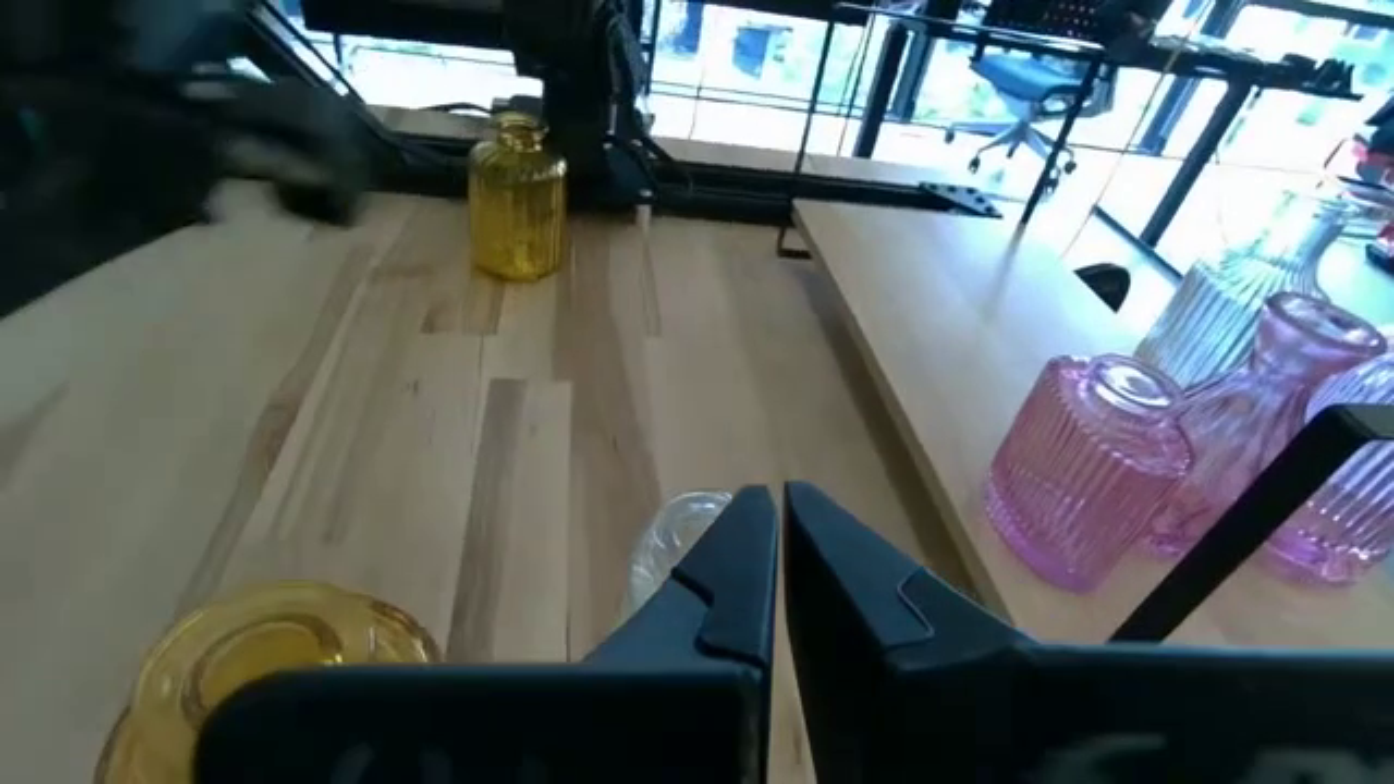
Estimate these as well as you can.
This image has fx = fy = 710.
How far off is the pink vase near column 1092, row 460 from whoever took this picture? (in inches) 9.9
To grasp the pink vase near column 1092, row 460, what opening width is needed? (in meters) 0.063
